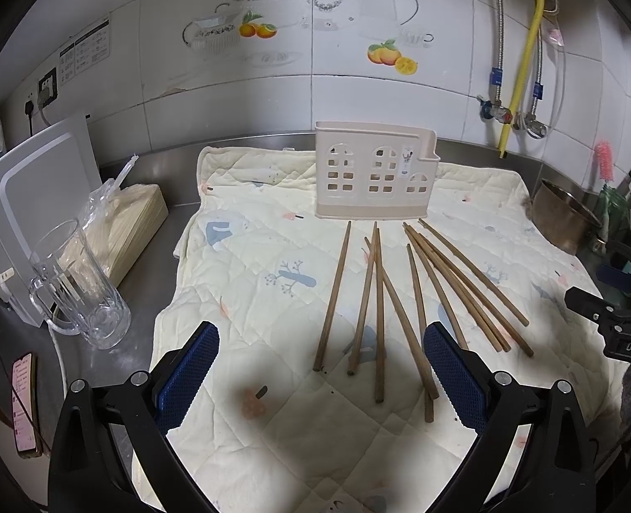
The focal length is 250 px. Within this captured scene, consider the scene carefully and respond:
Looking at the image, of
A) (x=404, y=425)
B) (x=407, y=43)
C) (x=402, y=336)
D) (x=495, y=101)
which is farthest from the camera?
(x=495, y=101)

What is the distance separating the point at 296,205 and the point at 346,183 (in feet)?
0.327

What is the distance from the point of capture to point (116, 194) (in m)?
0.315

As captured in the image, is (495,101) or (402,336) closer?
(402,336)

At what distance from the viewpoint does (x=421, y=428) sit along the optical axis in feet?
0.522

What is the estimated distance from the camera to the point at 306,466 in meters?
0.141

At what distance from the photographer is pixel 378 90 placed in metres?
0.386

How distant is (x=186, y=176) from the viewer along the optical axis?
1.410 ft

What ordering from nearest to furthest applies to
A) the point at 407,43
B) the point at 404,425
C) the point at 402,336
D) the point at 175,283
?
1. the point at 404,425
2. the point at 402,336
3. the point at 175,283
4. the point at 407,43

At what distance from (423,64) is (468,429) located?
1.823ft

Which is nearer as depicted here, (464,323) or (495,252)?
(464,323)

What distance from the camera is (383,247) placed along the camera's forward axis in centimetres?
34.1

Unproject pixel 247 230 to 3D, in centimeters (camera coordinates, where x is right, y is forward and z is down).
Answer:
(-10.0, 36.6, -3.9)

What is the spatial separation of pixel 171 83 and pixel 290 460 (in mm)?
563

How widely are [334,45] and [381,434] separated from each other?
0.533 m

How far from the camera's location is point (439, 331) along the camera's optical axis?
94mm

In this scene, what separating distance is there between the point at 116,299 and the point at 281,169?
330mm

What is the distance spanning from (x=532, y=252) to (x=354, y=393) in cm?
39.7

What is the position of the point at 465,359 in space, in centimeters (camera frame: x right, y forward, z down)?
(5.2, 7.3, 3.6)

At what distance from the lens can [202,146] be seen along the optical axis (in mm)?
400

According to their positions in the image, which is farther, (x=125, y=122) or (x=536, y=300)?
(x=125, y=122)

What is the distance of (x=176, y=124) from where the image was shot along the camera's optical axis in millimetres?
387

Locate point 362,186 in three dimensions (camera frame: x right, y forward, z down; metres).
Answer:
(0.070, 0.361, -0.103)
